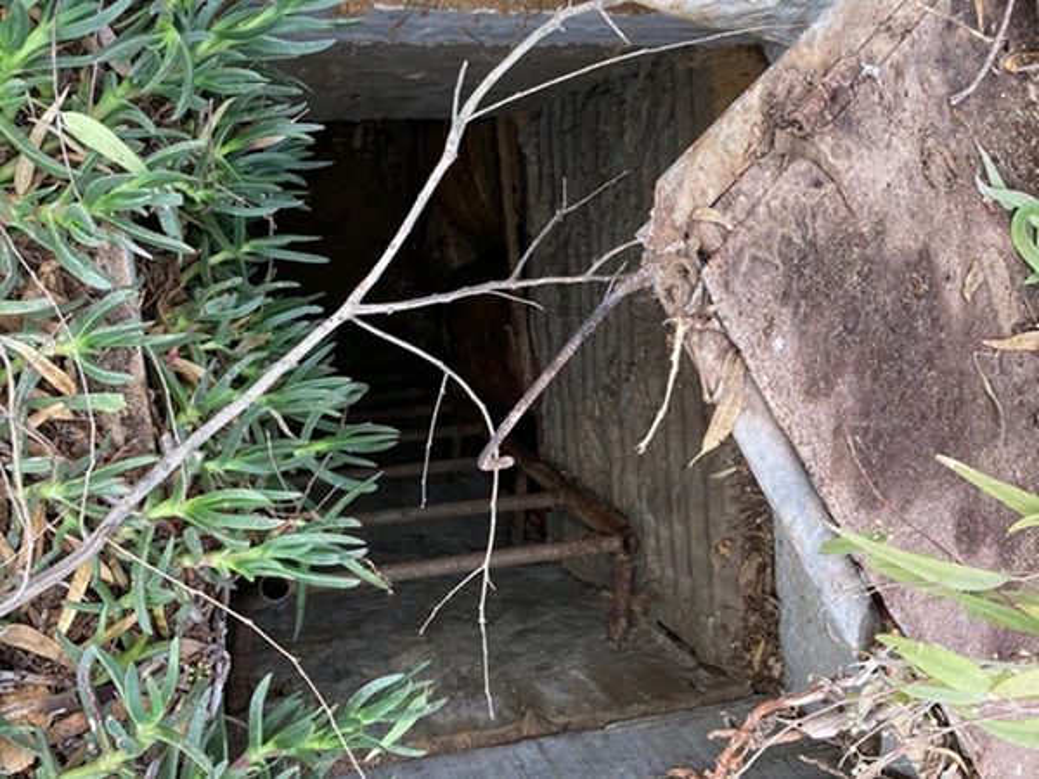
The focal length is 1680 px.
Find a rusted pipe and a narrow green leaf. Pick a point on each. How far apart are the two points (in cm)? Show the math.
Rusted pipe: at (504, 558), depth ≈ 208.6 cm
Narrow green leaf: at (930, 566), depth ≈ 138.9 cm
Offset in the image plane ≈ 36.4 cm
Depth offset = 208.6 − 138.9 = 69.7 cm
Total distance = √(offset in the image plane² + depth offset²) = √(36.4² + 69.7²) = 78.6 cm
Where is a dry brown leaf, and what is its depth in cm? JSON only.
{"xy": [724, 409], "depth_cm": 146.0}
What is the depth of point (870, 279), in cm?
144.8
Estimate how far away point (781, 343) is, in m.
1.436
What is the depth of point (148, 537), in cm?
134.5
